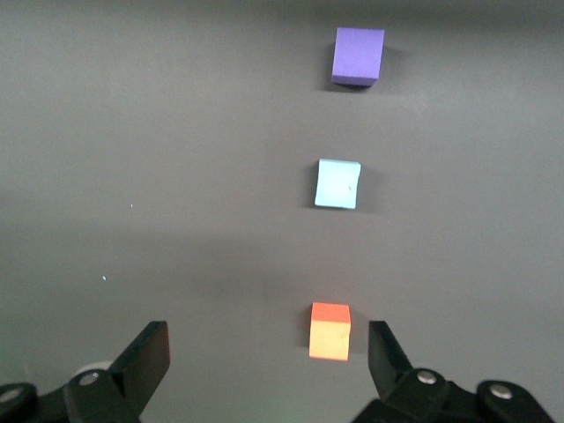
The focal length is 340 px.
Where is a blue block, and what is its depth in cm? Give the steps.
Pixel: (338, 184)
Opposite edges: (334, 207), (340, 160)
Size in the image = √((340 − 334)² + (207 − 160)²) = 47 px
True size ≈ 7.0 cm
Distance from the camera = focal length × true size / size in the image = 340 × 7.0 / 47 = 50.6 cm
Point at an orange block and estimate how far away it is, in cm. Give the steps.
Pixel: (330, 331)
Opposite edges: (327, 360), (332, 303)
Size in the image = √((332 − 327)² + (360 − 303)²) = 57 px
True size ≈ 8.7 cm
Distance from the camera = focal length × true size / size in the image = 340 × 8.7 / 57 = 51.9 cm
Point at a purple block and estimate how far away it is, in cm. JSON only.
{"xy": [358, 55], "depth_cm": 44.1}
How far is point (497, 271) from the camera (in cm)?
53.0
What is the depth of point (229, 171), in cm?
55.3
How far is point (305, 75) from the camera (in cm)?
51.0
